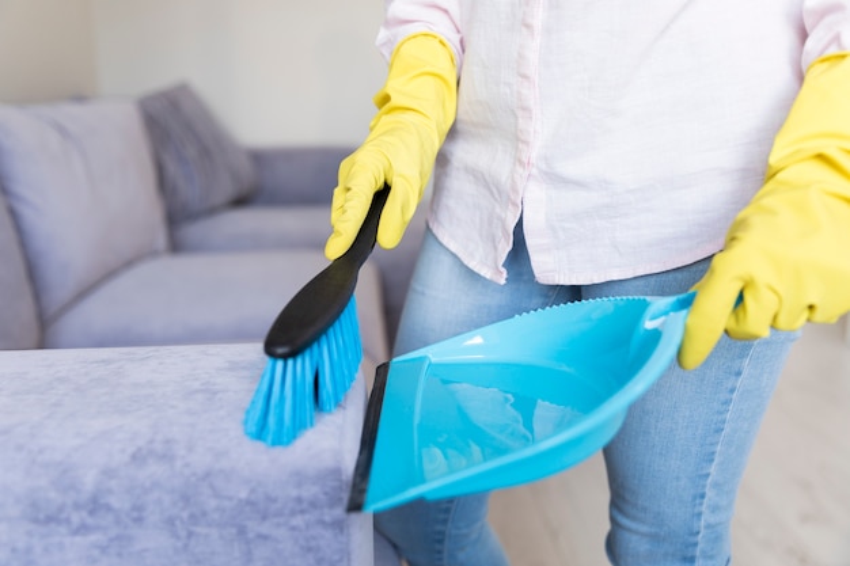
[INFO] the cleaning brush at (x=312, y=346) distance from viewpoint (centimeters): 93.8
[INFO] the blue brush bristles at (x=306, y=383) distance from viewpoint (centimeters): 92.6
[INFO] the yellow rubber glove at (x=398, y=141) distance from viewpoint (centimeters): 121.3
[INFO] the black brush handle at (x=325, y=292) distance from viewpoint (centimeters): 94.1
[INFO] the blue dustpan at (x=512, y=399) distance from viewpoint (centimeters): 104.9
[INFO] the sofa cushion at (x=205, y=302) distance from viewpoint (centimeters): 178.7
